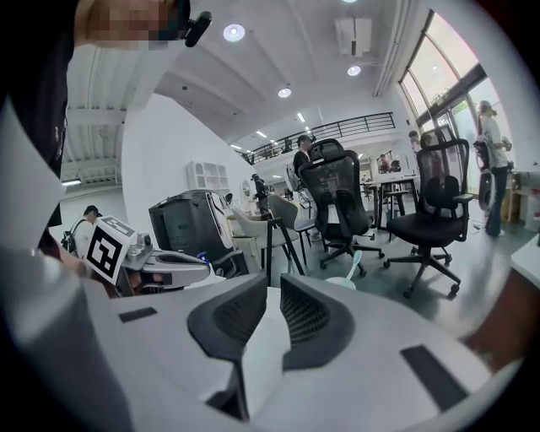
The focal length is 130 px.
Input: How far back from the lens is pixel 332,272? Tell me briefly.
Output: 1.077 metres, roughly.
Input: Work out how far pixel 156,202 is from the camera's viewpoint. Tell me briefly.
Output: Close to 1.748 metres.
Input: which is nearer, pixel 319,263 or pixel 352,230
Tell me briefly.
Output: Should be pixel 352,230.
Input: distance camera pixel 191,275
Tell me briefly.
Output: Roughly 0.169 metres.
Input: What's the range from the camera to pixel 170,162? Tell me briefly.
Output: That's 2.054 metres.
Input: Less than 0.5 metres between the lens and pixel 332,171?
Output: no
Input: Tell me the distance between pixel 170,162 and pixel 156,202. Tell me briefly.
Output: My estimate is 0.897 metres.
